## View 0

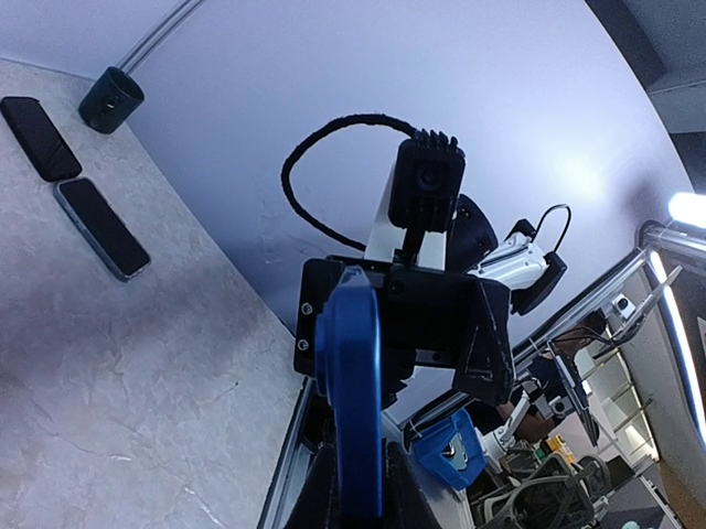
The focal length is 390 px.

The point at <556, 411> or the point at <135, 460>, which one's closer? the point at <135, 460>
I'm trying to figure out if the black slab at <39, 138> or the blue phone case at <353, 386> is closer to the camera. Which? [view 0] the blue phone case
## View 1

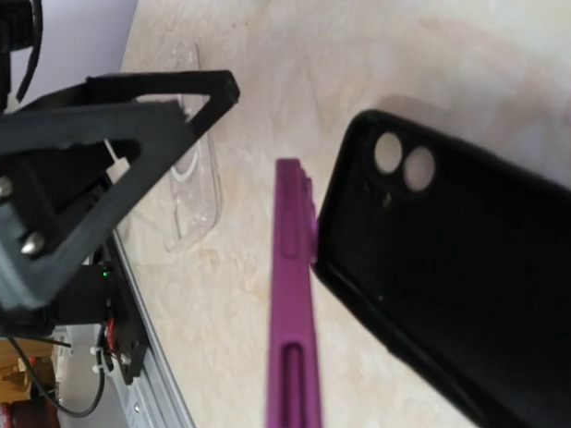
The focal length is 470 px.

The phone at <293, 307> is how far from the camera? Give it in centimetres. 7.8 centimetres
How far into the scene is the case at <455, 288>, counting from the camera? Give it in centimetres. 15.3 centimetres
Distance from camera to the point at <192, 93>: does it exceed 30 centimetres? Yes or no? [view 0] yes
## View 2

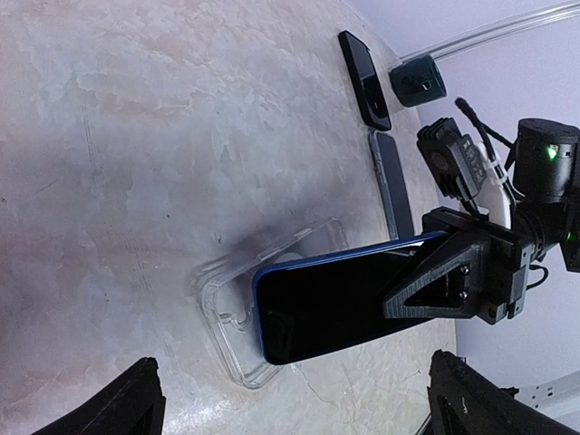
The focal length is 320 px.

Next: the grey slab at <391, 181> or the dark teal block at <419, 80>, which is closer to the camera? the grey slab
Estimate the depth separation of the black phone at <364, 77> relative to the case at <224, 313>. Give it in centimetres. 22.1 centimetres
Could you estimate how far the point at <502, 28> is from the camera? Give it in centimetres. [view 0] 63.7 centimetres
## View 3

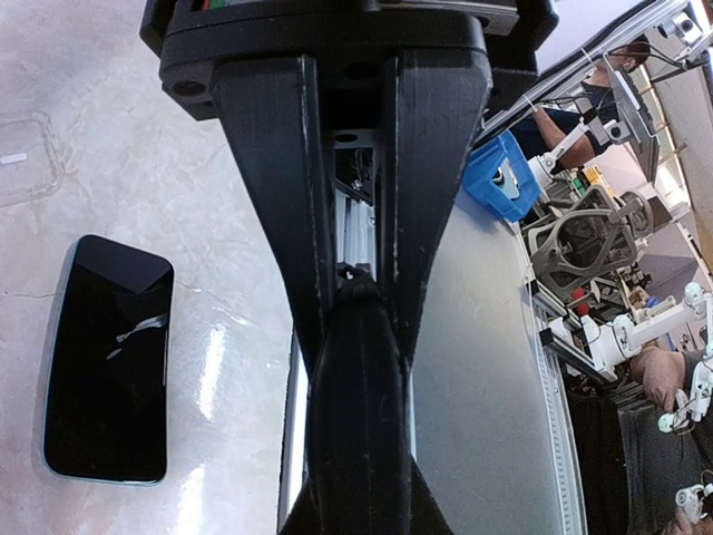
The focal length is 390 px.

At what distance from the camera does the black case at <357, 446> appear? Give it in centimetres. 5.1 centimetres
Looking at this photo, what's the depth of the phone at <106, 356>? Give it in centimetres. 18.9 centimetres
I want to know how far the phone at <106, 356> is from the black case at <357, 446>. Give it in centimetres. 20.0 centimetres
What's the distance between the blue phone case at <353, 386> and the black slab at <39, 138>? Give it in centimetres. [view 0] 53.3 centimetres
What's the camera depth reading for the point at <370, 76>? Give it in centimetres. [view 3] 7.5 centimetres
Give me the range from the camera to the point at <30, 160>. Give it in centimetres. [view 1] 18.8 centimetres
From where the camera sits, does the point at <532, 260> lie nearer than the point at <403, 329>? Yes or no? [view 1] yes
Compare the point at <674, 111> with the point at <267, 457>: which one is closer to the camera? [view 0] the point at <267, 457>
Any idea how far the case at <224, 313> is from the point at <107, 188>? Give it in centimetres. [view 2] 9.8 centimetres
